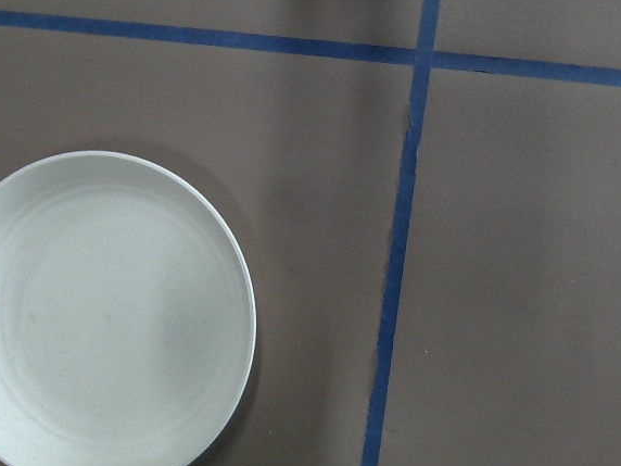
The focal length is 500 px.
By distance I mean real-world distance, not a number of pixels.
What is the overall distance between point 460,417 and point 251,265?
0.157 meters

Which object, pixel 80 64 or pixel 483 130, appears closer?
pixel 483 130

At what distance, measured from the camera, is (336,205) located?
0.309 metres

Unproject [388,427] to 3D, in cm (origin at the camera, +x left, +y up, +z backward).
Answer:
(-4.7, -11.8, -30.3)

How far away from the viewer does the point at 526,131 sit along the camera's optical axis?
11.63 inches

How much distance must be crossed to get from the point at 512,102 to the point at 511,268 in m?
0.099

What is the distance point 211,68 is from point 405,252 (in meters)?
0.167

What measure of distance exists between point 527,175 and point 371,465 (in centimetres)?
19.8

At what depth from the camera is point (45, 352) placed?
327 mm

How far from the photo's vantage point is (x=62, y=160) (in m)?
0.304

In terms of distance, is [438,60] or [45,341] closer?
[438,60]

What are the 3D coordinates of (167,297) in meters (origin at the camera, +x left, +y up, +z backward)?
(0.090, -0.040, -0.319)

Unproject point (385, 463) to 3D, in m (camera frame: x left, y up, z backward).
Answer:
(-0.046, -0.140, -0.303)

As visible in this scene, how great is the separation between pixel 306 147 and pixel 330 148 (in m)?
0.015

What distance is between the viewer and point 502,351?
0.296 metres

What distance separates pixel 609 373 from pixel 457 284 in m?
0.101

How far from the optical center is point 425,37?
303 mm

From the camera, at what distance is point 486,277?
297 millimetres

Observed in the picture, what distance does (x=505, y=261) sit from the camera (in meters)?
0.296

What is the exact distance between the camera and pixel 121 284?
1.060 ft

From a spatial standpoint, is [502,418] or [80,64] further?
[80,64]
